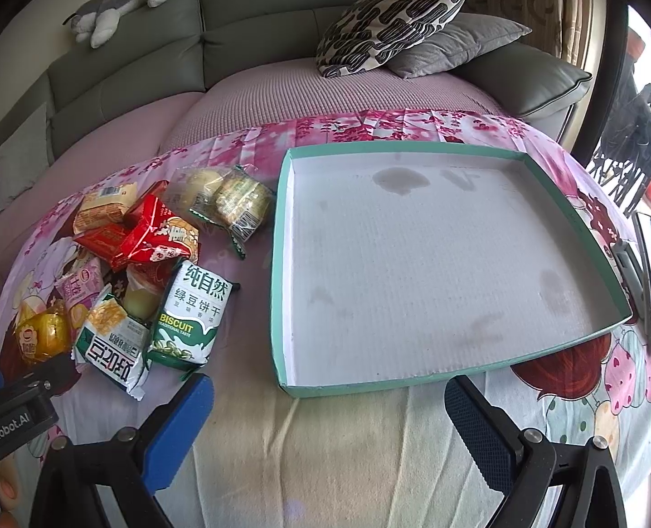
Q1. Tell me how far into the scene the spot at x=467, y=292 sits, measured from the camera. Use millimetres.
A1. 189 mm.

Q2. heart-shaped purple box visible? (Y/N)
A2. N.

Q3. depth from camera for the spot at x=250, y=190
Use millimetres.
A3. Estimated at 234 mm.

